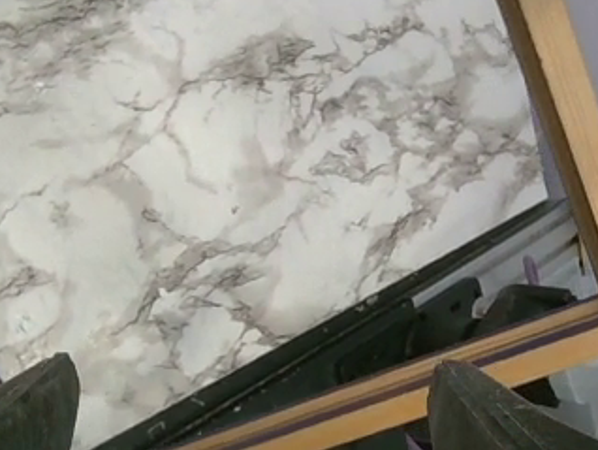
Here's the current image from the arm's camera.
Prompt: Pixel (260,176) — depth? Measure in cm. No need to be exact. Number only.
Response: 55

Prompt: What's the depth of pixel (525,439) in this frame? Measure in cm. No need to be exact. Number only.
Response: 10

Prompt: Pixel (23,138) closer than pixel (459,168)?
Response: yep

